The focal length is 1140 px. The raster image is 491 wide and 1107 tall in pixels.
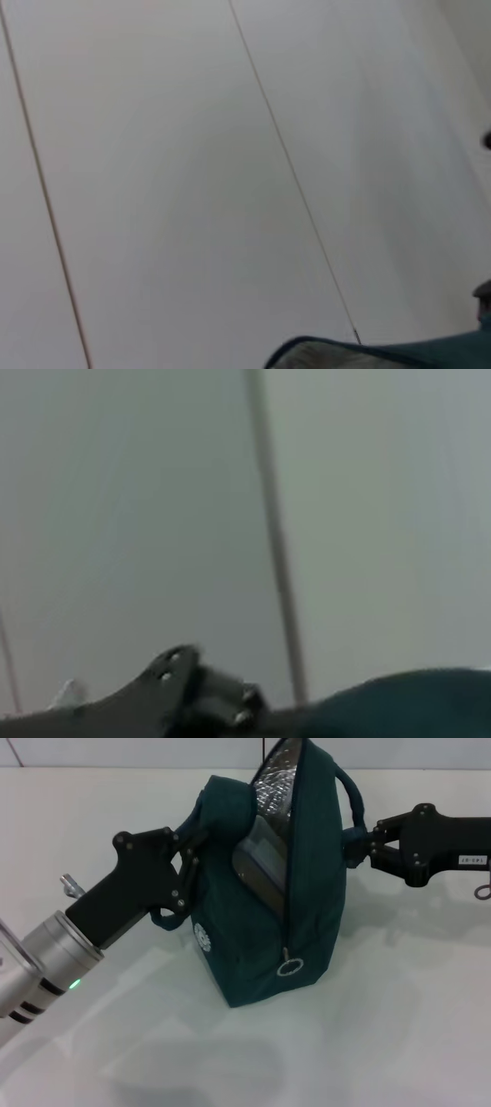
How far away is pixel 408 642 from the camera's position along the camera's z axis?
1066 mm

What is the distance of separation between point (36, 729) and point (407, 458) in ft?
2.117

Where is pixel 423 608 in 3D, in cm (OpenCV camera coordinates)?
(15.9, 4.9, 101.3)

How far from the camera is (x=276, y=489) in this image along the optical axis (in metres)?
1.338

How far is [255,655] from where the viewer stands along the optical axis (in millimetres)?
1413

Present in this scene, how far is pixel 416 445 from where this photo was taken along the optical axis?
37.01 inches

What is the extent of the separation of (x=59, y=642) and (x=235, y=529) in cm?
24.7

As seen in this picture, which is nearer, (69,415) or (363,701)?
(363,701)

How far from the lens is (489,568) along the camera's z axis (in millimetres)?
877

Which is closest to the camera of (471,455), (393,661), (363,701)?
(363,701)

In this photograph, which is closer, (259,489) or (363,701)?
(363,701)

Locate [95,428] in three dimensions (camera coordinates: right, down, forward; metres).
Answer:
(-0.170, -0.142, 1.297)

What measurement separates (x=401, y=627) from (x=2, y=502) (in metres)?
0.496

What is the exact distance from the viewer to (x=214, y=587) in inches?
54.15

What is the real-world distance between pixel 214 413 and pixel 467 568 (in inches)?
19.25

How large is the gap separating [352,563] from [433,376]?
1.013ft

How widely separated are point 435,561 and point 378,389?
0.157 meters

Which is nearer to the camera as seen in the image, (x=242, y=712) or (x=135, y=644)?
(x=242, y=712)

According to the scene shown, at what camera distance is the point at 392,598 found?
1080mm

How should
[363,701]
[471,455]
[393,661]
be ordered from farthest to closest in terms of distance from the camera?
[393,661], [471,455], [363,701]

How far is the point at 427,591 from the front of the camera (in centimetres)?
99.6

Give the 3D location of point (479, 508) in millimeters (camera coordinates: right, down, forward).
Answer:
(178, -35, 865)

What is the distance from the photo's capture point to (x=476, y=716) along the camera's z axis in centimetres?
28.3
